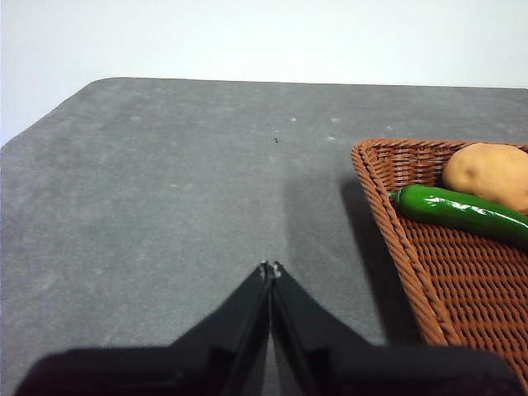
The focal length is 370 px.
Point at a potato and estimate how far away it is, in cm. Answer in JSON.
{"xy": [487, 171], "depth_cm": 31.8}
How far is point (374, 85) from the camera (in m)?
0.753
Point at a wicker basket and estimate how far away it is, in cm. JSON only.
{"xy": [464, 280], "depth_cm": 28.2}
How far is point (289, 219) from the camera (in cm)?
35.9
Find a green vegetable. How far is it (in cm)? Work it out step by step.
Location: (435, 205)
Endpoints: (456, 227), (465, 194)
Size in the image = sqrt((465 - 456)**2 + (227 - 194)**2) = 34 px
True size ~ 3.0 cm
Distance from the camera = focal length * true size / size in the image = 370 * 3.0 / 34 = 32.6 cm
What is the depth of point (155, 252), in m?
0.313
